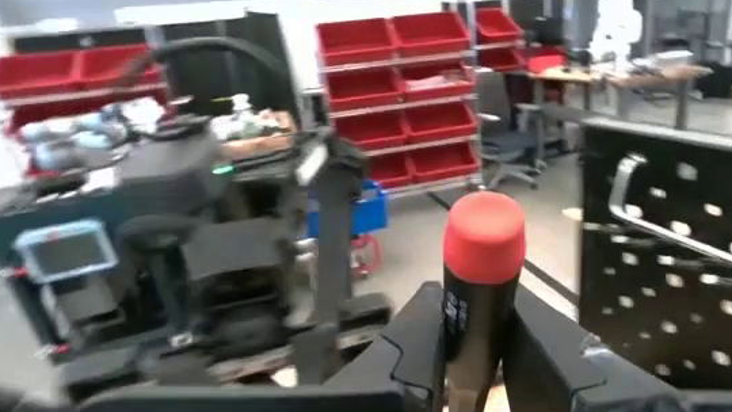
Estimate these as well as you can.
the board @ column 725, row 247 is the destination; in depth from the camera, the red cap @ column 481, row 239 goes farther
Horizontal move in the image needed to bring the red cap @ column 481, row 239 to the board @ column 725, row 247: right.
